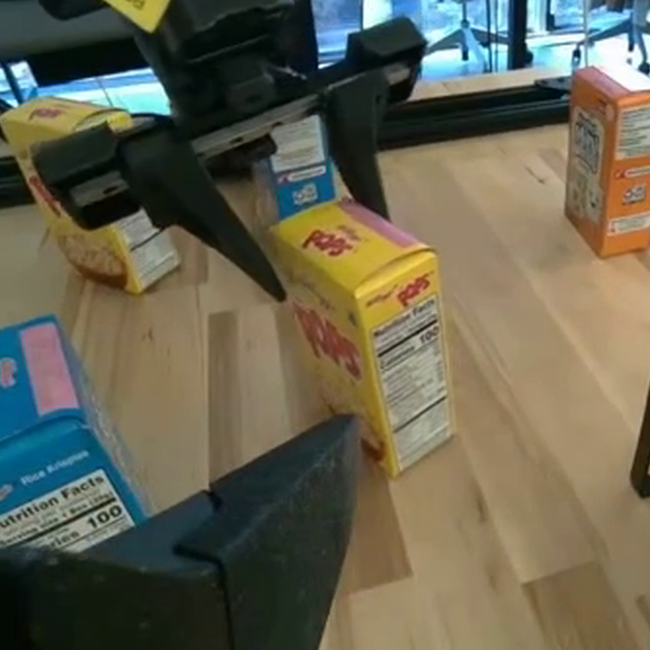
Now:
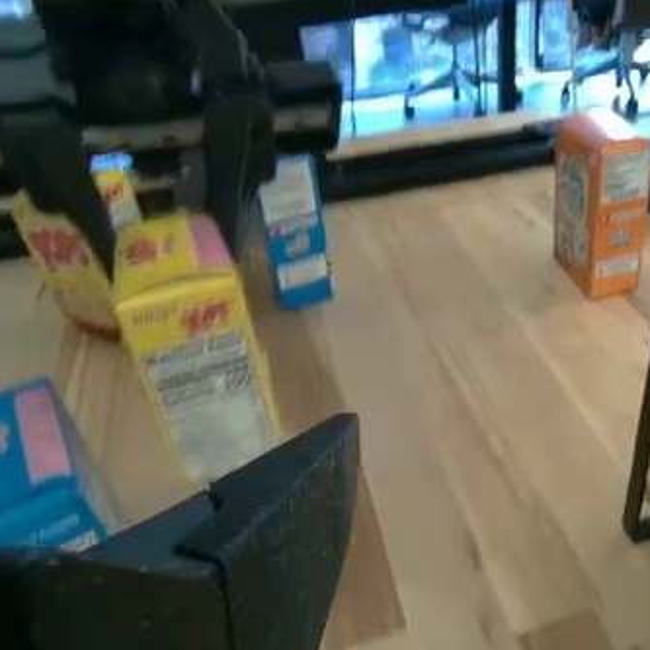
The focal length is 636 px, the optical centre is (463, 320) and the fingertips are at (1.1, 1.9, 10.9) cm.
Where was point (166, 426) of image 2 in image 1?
[175, 363]
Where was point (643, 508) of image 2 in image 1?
out of view
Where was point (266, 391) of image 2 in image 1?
[275, 337]
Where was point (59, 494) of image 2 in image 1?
[67, 427]
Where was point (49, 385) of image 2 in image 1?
[55, 322]
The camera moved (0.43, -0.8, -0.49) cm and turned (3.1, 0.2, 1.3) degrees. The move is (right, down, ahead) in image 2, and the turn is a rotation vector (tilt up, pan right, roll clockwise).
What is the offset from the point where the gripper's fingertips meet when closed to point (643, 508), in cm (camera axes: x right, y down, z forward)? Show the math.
Same point in image 1: out of view, so can't triangulate
Depth ≈ 32.5 cm
Right of the camera = (x - centre x) · depth / focal length = (643 - 463) · 32.5 / 636 = 9.2 cm
Down from the camera = (y - centre y) · depth / focal length = (508 - 320) · 32.5 / 636 = 9.6 cm
From the fingertips = (right, down, depth) - fingertips = (9.2, 9.6, 32.5) - (1.1, 1.9, 10.9) = (8.1, 7.7, 21.6) cm
Between the fingers? no
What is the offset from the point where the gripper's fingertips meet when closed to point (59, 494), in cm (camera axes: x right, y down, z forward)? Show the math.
Same point in image 1: (67, 427)
Lens distortion: small, but there's too little parallax to triangulate reliably
Depth ≈ 20.0 cm
Right of the camera ≈ -12.9 cm
Down from the camera ≈ 5.6 cm
From the fingertips = (right, down, depth) - fingertips = (-12.9, 5.6, 20.0) - (1.1, 1.9, 10.9) = (-14.0, 3.7, 9.1) cm
Between the fingers? no
